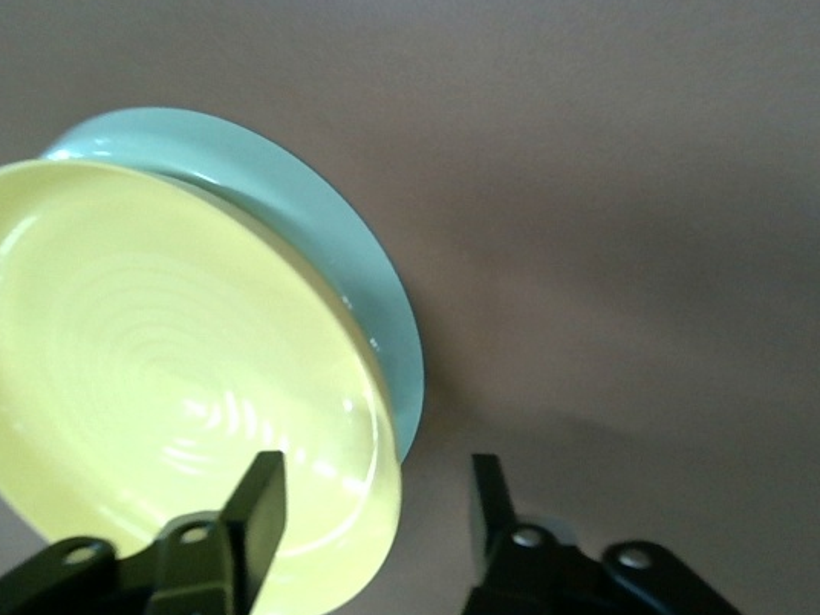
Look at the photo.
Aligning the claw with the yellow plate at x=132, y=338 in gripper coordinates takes 96 mm to the left and 28 mm up.
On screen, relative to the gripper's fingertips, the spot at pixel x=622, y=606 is lower.
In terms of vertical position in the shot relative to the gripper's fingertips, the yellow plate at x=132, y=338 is further up.
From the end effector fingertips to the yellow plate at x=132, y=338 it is 116 mm.
